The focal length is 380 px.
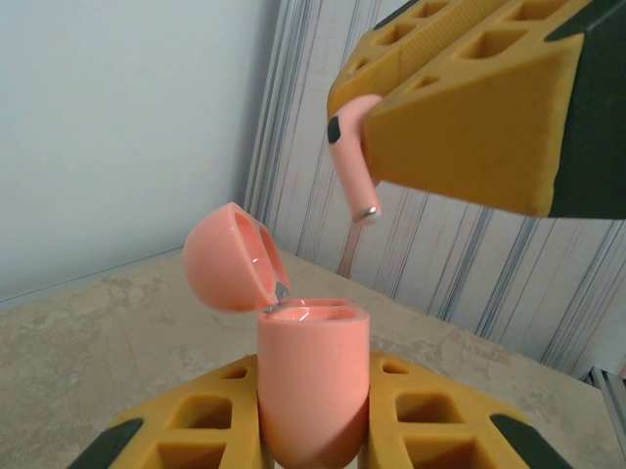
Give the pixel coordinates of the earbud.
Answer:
(354, 166)

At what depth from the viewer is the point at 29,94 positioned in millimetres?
488

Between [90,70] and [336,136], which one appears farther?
[90,70]

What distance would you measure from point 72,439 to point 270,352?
366mm

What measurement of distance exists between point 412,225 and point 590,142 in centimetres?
69.2

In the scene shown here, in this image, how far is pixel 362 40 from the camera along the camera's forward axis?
108mm

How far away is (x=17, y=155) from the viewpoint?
50.1 centimetres

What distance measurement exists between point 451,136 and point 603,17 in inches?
1.13

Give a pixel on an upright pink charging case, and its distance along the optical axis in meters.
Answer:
(313, 376), 0.062 meters

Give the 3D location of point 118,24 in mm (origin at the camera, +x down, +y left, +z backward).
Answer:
(-302, 277, -549)

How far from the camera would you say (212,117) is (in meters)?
0.781

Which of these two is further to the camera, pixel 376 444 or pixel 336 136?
pixel 336 136

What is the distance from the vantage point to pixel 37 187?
53.9 cm

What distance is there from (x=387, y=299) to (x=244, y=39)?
0.592 meters

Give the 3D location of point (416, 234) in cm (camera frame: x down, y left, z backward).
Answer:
(0.4, -21.0, -74.9)

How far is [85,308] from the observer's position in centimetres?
49.4

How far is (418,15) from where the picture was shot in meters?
0.107

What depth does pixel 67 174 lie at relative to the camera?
0.568 m

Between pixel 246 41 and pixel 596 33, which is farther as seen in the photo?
pixel 246 41
